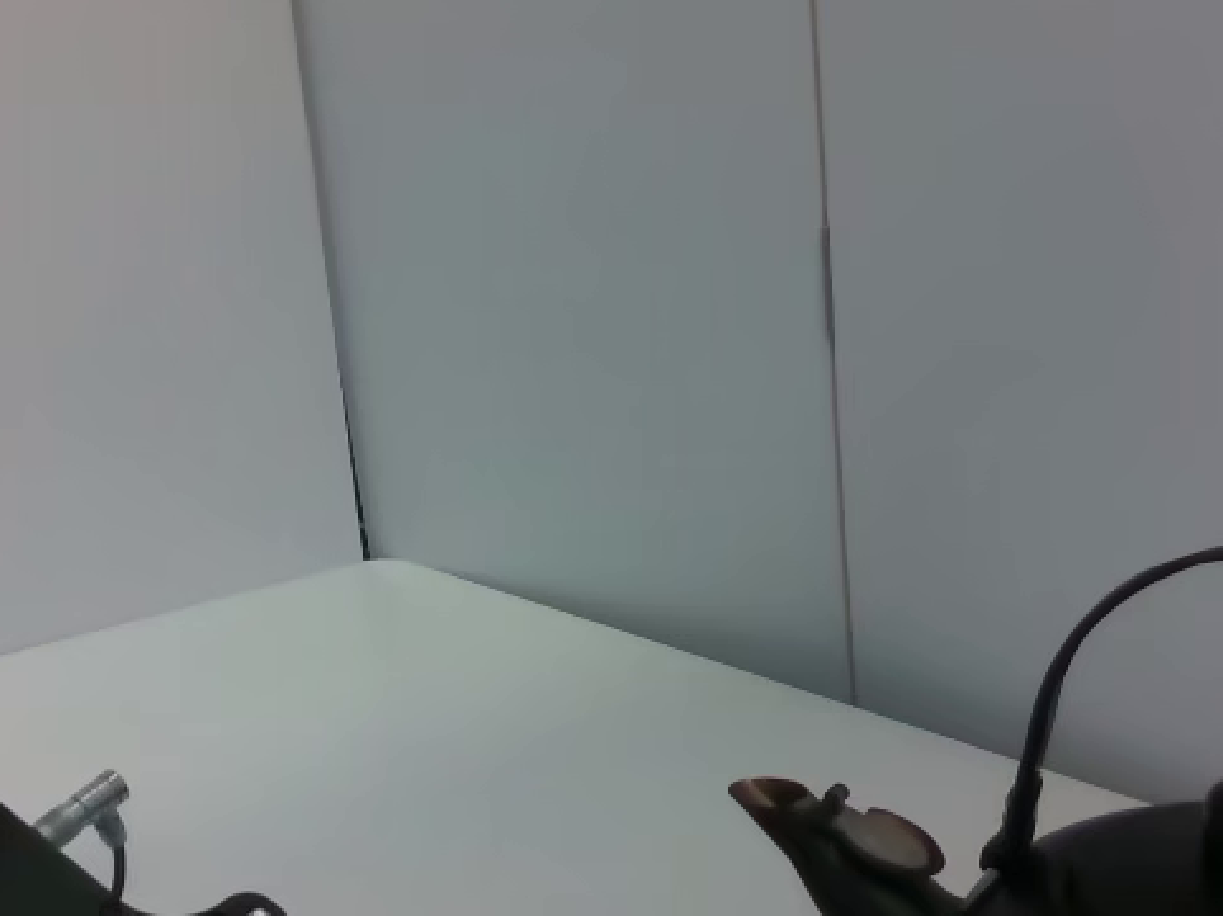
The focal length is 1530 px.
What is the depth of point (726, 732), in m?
0.65
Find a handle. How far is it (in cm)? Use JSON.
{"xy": [1008, 848], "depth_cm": 33.4}
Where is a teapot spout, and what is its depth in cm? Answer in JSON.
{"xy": [866, 866], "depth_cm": 35.0}
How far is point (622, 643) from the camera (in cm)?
78.1
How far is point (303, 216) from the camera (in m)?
0.94
